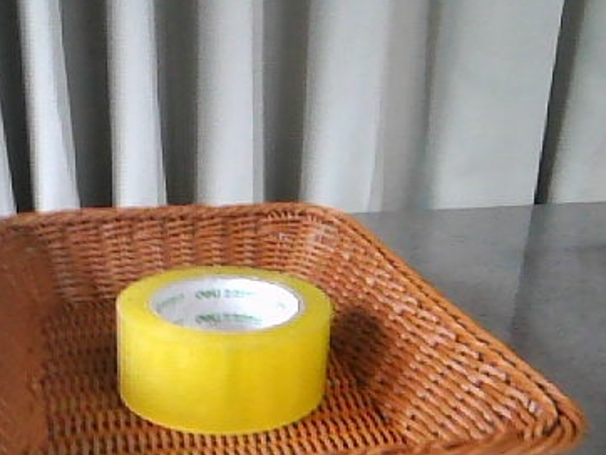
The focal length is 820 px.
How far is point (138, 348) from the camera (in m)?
0.394
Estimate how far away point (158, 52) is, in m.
0.720
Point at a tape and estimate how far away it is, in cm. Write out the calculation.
Pixel: (223, 345)
Edges: (118, 350), (327, 350)
Span in pixels = 327 − 118 = 209 px
Real span ≈ 10.4 cm
Distance from the camera = focal length × real span / span in pixels = 820 × 10.4 / 209 = 40.8 cm
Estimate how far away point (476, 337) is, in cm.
38.0
